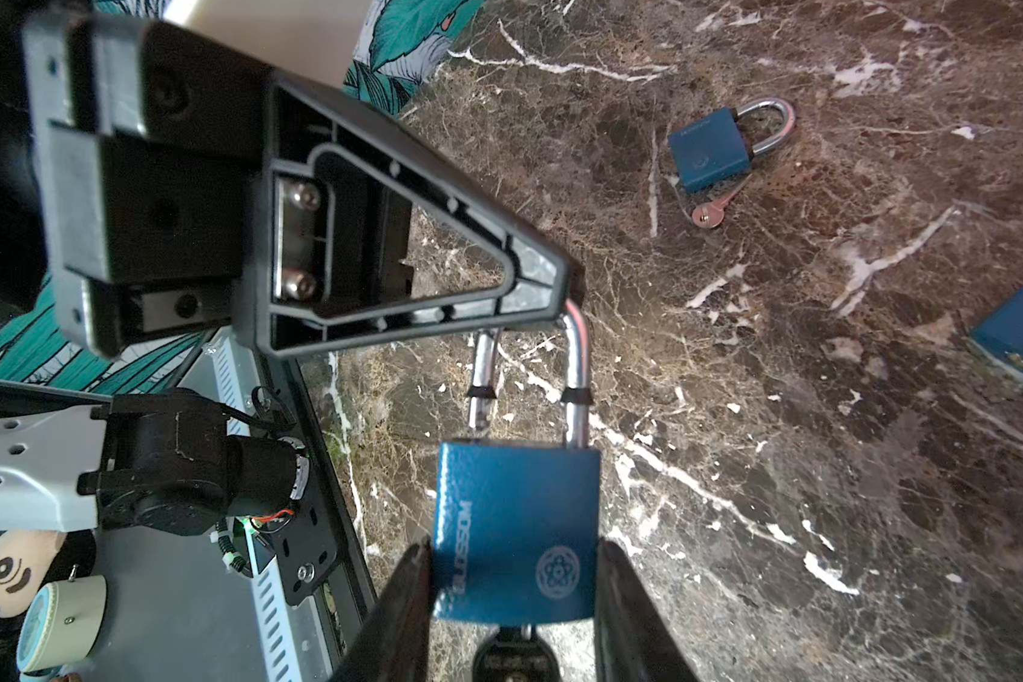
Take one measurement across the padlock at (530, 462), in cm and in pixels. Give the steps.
Actual size ≈ 3.6 cm
Edges: (439, 459), (599, 465)
Apparent size = √((599 - 439)² + (465 - 459)²) = 160 px
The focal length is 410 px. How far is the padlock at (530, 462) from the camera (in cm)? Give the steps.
Distance from the camera = focal length × actual size / apparent size = 410 × 3.6 / 160 = 9.2 cm
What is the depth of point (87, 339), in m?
0.088
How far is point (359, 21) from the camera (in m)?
0.119
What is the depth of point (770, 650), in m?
0.191
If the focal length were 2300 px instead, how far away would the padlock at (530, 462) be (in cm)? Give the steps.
Distance from the camera = focal length × actual size / apparent size = 2300 × 3.6 / 160 = 51.8 cm
